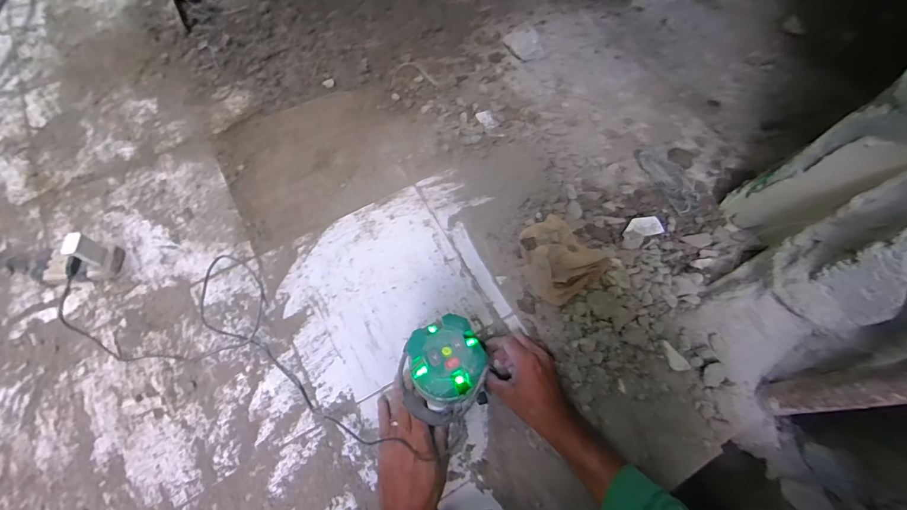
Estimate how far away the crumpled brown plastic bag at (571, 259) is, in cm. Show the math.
Endpoints: (521, 232), (592, 283)
Physical size ≈ 14.3 cm
Size in the image = √((592 − 521)² + (283 − 232)²) = 87 px
Focal length ≈ 390 px
Depth = focal length × physical size ÷ size in the image = 390 × 14.3 ÷ 87 = 64.1 cm
